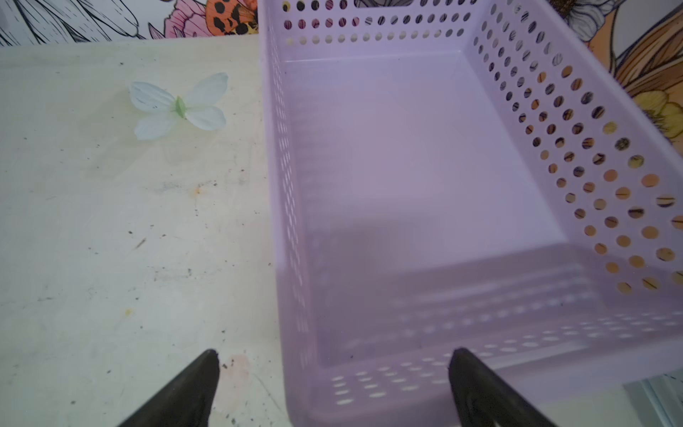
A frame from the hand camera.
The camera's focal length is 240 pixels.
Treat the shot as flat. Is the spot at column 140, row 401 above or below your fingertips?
below
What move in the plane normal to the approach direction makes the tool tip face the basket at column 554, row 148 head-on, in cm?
20.2 cm to the right; 4.9 cm up
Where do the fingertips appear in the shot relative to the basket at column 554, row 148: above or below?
below
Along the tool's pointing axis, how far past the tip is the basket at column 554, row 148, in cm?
16.0 cm
